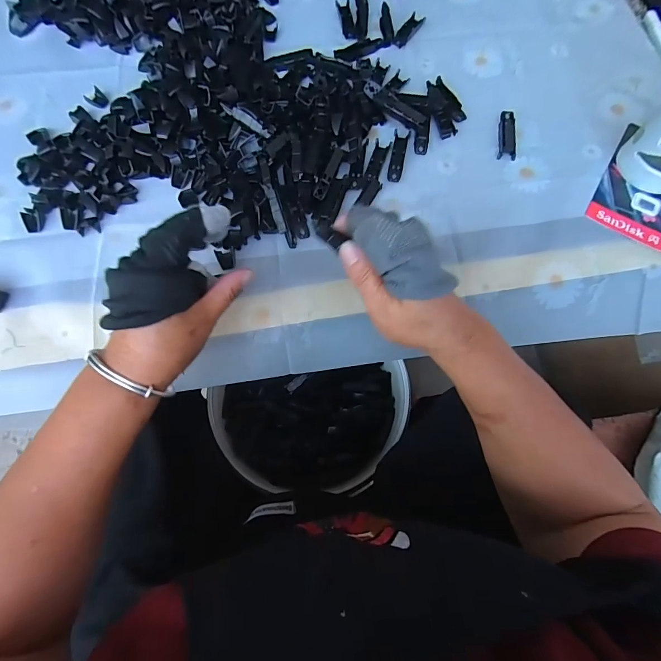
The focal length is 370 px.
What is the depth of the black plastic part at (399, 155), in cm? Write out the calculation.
Edge pixels: (401, 136), (392, 182)
Actual size: about 5.2 cm
Apparent size = sqrt((401 - 392)^2 + (182 - 136)^2) = 47 px
Distance from the camera = focal length * actual size / apparent size = 370 * 5.2 / 47 = 40.9 cm
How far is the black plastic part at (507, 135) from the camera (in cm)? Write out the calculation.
Edge pixels: (512, 111), (510, 160)
Actual size: about 5.5 cm
Apparent size = sqrt((512 - 510)^2 + (160 - 111)^2) = 49 px
Distance from the camera = focal length * actual size / apparent size = 370 * 5.5 / 49 = 41.5 cm
